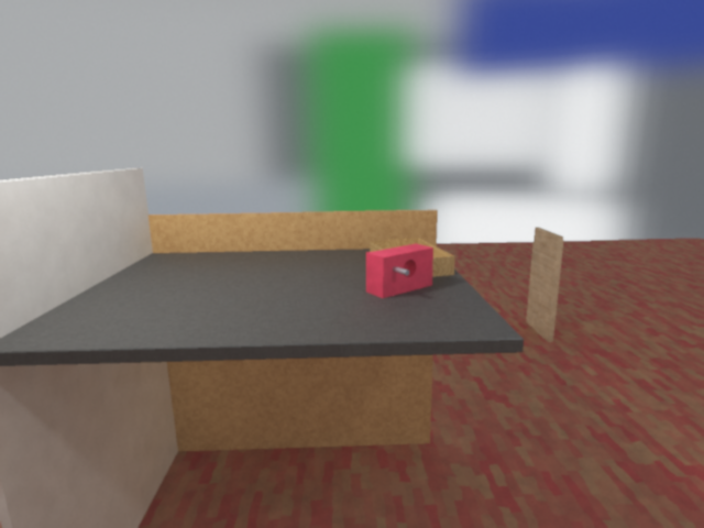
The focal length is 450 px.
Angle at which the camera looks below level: 14°
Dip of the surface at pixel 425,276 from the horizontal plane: 90°
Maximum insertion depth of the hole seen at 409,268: 2.7 cm
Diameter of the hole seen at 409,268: 4.6 cm
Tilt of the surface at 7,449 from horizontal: 90°
